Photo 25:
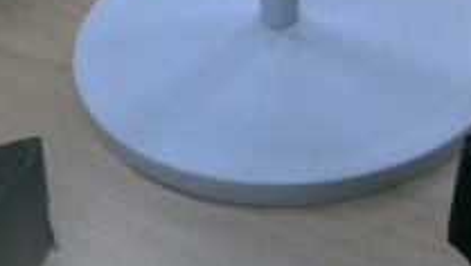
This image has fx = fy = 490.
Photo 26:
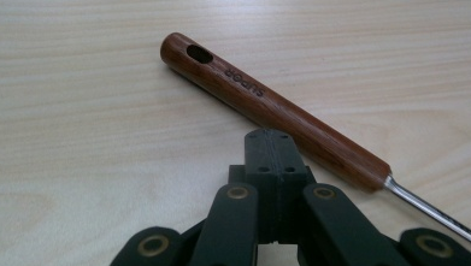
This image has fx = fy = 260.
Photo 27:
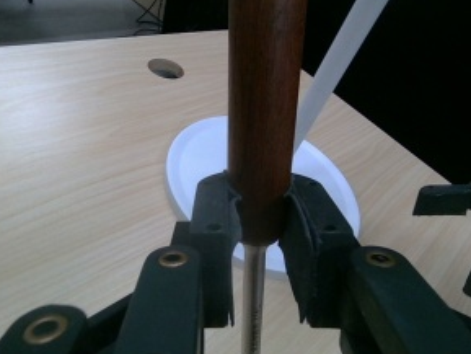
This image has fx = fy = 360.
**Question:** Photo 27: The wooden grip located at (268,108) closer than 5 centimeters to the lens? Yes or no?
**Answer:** No.

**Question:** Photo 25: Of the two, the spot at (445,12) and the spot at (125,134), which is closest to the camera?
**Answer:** The spot at (125,134).

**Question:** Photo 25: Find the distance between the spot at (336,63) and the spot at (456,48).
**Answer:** 5.0 centimeters.

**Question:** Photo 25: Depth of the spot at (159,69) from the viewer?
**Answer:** 22.4 centimeters.

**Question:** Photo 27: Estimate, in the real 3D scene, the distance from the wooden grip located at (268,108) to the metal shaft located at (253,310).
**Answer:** 6.6 centimeters.

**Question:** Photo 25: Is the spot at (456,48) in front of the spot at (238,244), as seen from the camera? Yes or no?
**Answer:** No.

